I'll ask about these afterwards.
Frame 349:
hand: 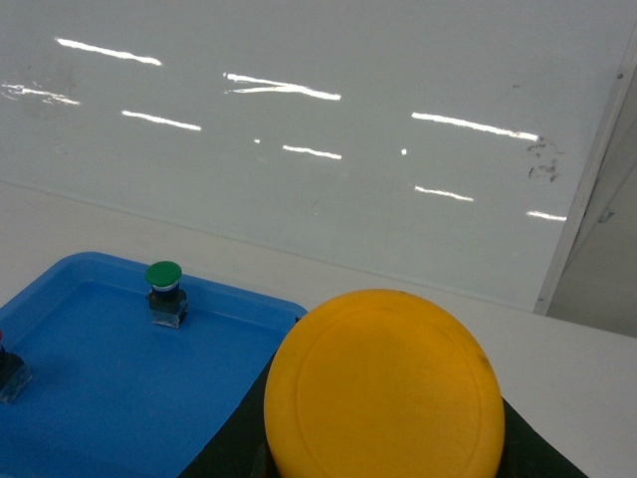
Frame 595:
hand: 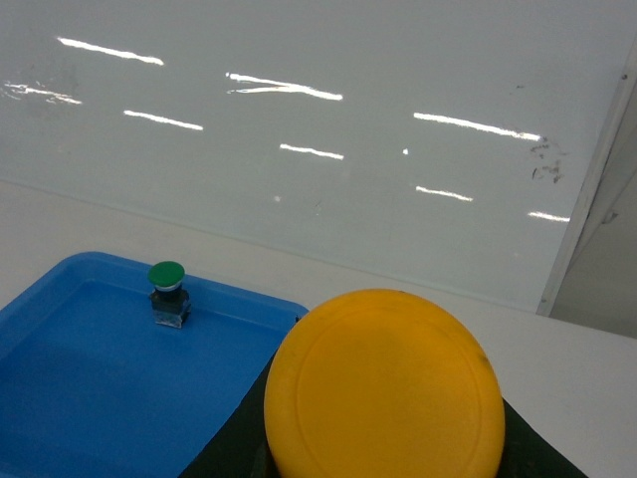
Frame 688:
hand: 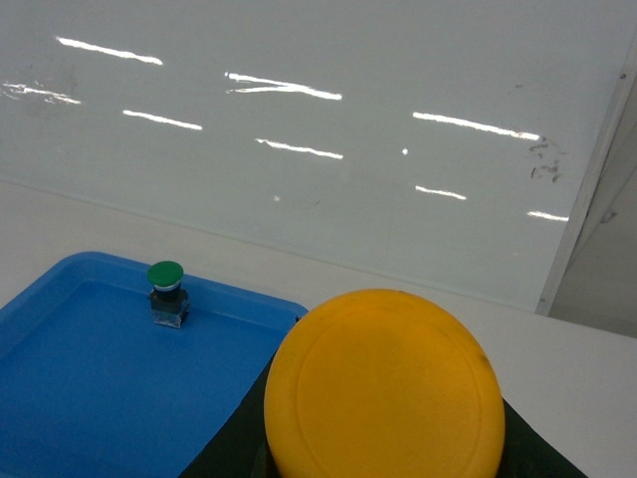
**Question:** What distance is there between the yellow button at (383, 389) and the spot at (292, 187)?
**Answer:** about 55.4 cm

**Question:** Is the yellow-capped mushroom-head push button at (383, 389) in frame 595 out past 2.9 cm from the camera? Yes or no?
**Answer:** yes

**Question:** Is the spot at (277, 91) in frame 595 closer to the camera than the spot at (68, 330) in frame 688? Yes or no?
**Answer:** no

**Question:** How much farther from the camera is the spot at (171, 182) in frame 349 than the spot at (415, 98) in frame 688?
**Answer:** 8.4 cm

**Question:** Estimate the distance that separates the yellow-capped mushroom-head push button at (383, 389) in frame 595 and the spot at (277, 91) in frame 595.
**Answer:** about 57.1 cm

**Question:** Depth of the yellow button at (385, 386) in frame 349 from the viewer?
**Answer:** about 6.8 cm

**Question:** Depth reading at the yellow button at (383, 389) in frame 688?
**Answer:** about 6.7 cm

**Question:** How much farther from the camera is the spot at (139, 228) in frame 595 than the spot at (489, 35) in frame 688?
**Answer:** 9.7 cm

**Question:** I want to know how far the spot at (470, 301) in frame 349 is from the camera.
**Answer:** about 58.1 cm

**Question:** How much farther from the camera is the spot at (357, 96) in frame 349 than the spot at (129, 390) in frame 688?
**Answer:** 15.9 cm

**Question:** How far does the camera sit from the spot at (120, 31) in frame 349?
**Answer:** about 58.4 cm

